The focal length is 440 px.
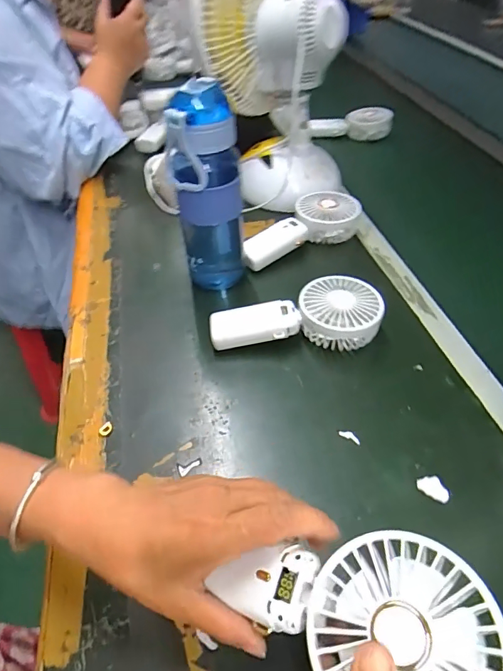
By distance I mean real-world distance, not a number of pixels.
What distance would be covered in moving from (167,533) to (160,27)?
1362mm

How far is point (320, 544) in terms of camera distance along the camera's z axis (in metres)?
0.250

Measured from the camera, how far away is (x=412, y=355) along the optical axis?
47.0cm

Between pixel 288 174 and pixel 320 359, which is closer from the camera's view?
pixel 320 359

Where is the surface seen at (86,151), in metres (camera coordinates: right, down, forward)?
(-0.275, -0.307, 0.727)

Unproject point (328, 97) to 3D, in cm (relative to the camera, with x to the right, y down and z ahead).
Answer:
(22.2, -68.6, 125.7)

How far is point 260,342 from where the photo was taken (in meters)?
0.468

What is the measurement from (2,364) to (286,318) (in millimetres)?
1188

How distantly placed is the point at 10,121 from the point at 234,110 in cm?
33.8

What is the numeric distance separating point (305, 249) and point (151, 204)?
0.944 feet

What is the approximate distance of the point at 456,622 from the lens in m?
0.197

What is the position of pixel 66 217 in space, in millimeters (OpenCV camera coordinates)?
(-355, -227, 838)

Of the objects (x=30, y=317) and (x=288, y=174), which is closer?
(x=288, y=174)

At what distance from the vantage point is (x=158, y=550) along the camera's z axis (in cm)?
23.0

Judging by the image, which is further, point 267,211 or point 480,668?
point 267,211

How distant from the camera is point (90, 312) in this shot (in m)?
0.529

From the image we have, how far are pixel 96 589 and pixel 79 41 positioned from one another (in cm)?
119.1

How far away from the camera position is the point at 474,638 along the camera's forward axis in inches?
7.55

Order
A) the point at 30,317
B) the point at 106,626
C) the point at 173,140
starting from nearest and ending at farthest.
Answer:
the point at 106,626
the point at 173,140
the point at 30,317

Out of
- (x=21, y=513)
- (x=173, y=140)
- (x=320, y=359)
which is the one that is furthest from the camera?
(x=320, y=359)

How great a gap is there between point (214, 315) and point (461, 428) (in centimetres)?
27.1

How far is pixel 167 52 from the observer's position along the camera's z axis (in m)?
1.228

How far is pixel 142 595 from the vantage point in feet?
0.775
